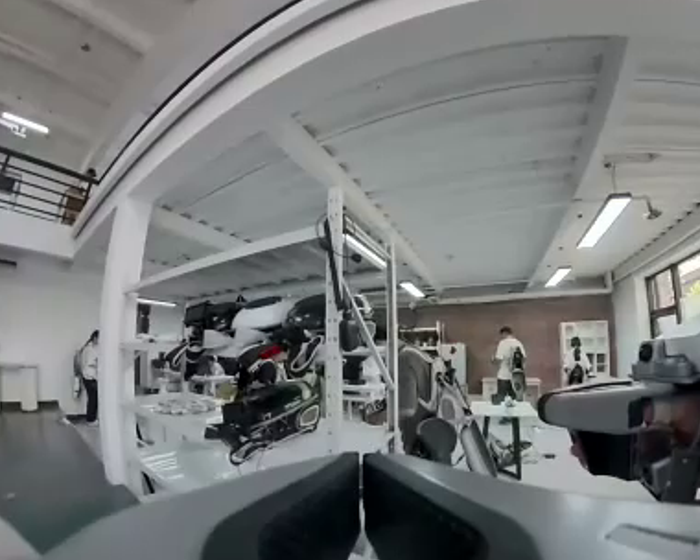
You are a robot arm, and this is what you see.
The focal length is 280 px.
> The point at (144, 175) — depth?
Approximately 189.2 cm.
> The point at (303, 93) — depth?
Approximately 132.1 cm.
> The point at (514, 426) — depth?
Approximately 253.5 cm.
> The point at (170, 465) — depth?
Approximately 155.7 cm.
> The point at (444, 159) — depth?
Approximately 220.4 cm.
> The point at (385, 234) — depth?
Approximately 333.1 cm.
